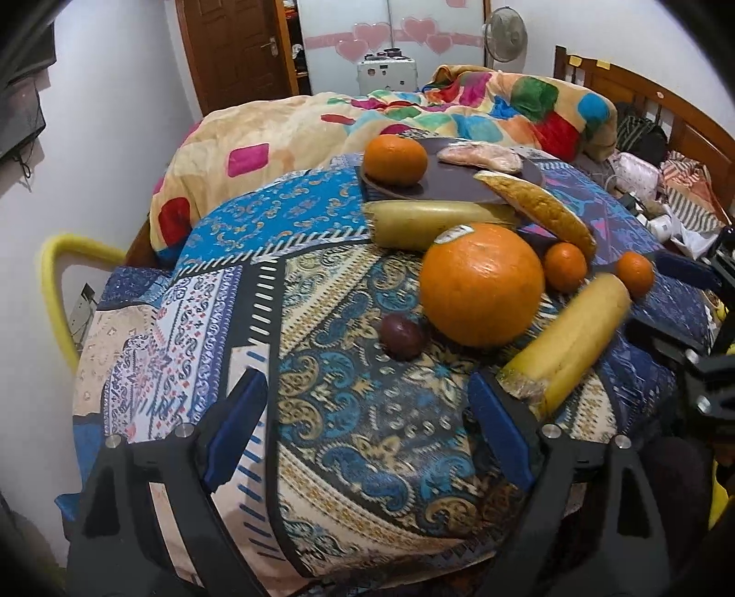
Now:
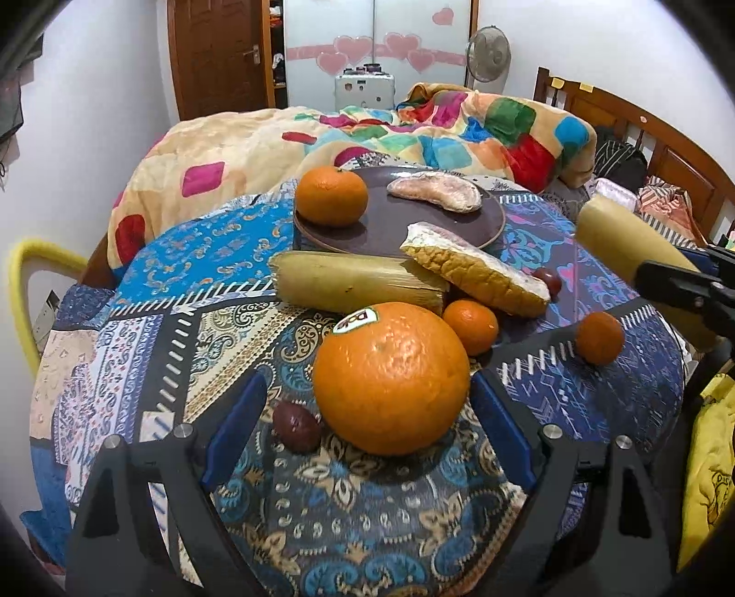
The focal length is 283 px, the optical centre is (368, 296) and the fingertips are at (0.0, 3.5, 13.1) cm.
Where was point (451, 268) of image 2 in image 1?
[528, 202]
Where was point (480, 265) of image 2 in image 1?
[550, 200]
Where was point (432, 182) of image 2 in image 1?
[478, 150]
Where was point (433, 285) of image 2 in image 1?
[509, 221]
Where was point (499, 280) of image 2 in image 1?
[564, 213]
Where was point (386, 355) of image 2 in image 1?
[488, 253]
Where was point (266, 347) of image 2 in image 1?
[359, 280]
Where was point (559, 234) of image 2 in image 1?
[590, 195]
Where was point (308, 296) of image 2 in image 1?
[402, 235]
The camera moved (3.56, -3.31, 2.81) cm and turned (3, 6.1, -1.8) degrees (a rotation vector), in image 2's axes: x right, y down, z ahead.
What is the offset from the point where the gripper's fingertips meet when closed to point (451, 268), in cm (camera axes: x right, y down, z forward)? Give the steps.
Same point in image 1: (528, 202)
Lens distortion: too large to triangulate
Depth ≈ 14.6 cm
Right of the camera = (x - centre x) * depth / focal length = (451 - 368) * 14.6 / 283 = 4.3 cm
Down from the camera = (y - centre y) * depth / focal length = (268 - 296) * 14.6 / 283 = -1.4 cm
From the fingertips = (right, down, depth) - fingertips = (4.3, -1.4, 14.6) - (0.0, 3.5, 13.1) = (4.3, -4.9, 1.5) cm
Between the fingers? no
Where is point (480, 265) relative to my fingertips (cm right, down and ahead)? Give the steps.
Same point in image 1: (550, 200)
Lens distortion: too large to triangulate
Depth ≈ 14.3 cm
Right of the camera ≈ 6.0 cm
Down from the camera ≈ -1.6 cm
From the fingertips = (right, down, depth) - fingertips = (6.0, -1.6, 14.3) - (0.0, 3.5, 13.1) = (6.0, -5.1, 1.2) cm
Between the fingers? no
